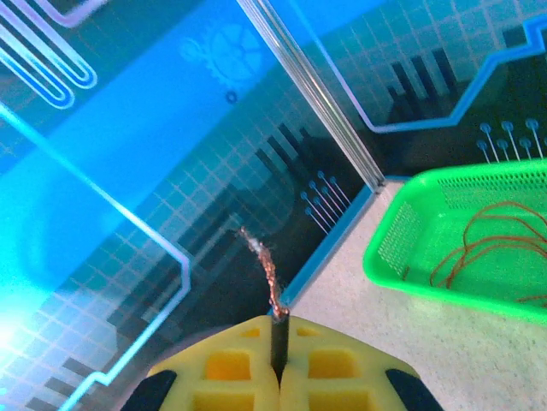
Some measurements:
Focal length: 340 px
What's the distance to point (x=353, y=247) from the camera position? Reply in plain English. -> In camera coordinates, point (x=353, y=247) has a depth of 31.3 in.
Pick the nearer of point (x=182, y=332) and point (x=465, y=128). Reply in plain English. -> Looking at point (x=182, y=332) and point (x=465, y=128), the camera sits closer to point (x=465, y=128).
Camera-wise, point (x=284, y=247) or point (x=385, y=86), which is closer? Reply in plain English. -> Of point (x=284, y=247) and point (x=385, y=86), nearest the camera position is point (x=385, y=86).
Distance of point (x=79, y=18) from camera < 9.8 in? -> No.
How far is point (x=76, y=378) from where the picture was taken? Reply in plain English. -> The distance from the camera to point (x=76, y=378) is 25.3 in.
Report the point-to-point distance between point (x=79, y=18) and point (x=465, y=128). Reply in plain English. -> The 3D distance between point (x=79, y=18) and point (x=465, y=128) comes to 28.7 in.
